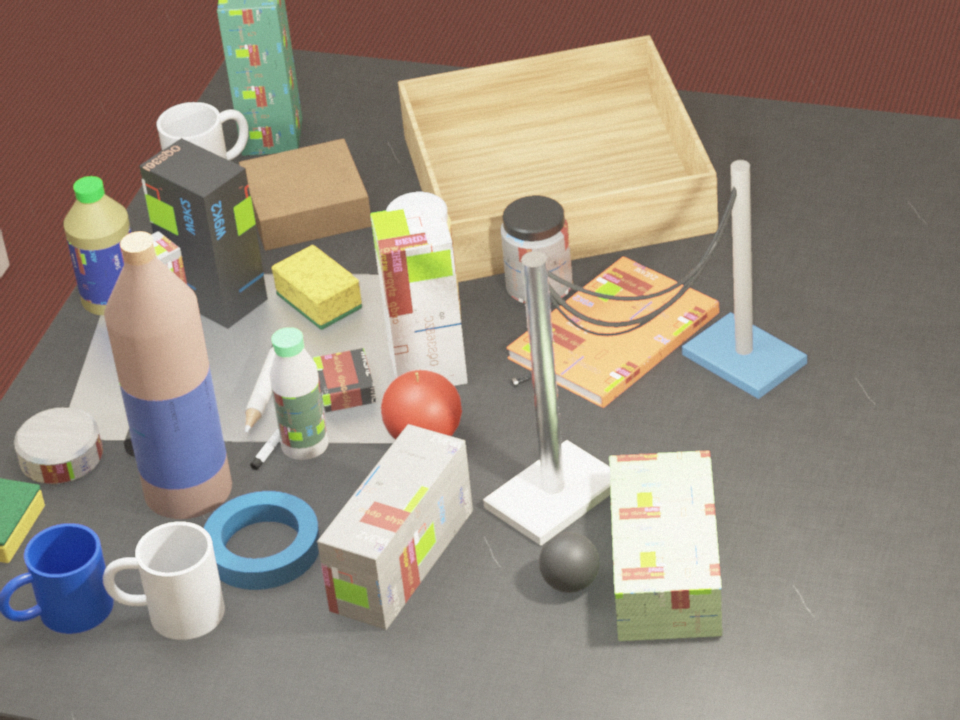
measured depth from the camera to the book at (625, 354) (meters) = 2.71
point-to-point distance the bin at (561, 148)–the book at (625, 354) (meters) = 0.39
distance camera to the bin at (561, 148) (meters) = 3.02
